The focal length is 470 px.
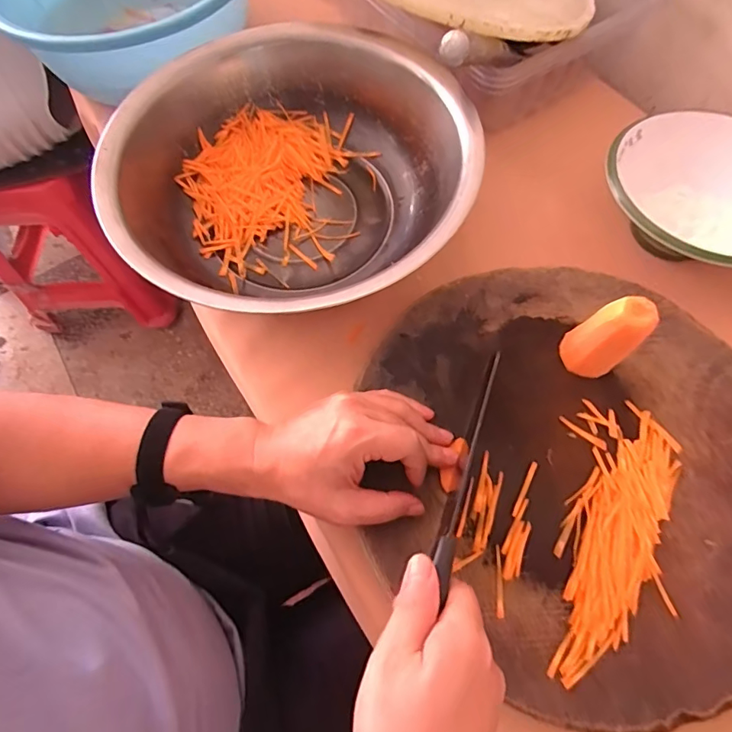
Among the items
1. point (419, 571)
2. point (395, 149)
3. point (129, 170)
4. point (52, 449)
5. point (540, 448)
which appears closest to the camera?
point (419, 571)

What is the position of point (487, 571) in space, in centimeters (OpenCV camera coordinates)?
(8.8, 15.0, 37.5)

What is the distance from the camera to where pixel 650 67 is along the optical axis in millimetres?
607

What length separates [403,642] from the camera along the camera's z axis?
26.3 cm

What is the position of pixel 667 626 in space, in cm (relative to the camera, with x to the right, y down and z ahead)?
(20.8, 17.9, 36.5)

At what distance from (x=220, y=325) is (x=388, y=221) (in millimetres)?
221

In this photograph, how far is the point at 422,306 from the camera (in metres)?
0.46

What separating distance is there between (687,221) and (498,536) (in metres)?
0.40

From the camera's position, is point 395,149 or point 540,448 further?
point 395,149

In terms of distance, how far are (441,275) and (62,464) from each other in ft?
1.21

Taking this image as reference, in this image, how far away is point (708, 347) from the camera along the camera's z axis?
0.44 meters

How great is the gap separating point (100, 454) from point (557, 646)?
35.6 centimetres

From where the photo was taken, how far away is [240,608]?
469 millimetres

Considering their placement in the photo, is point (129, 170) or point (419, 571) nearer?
point (419, 571)

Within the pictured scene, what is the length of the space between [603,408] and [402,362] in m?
0.17

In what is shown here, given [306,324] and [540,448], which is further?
[306,324]

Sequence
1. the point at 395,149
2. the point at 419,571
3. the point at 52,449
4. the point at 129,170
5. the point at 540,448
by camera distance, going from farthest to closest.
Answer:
the point at 395,149 → the point at 129,170 → the point at 540,448 → the point at 52,449 → the point at 419,571

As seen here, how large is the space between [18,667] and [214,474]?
0.15m

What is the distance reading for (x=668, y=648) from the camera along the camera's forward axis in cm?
36.0

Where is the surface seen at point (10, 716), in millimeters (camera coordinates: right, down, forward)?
(-197, 191, 265)

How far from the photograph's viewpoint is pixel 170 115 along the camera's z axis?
1.665 feet

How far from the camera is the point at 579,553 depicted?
1.231ft

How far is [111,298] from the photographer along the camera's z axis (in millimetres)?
1129
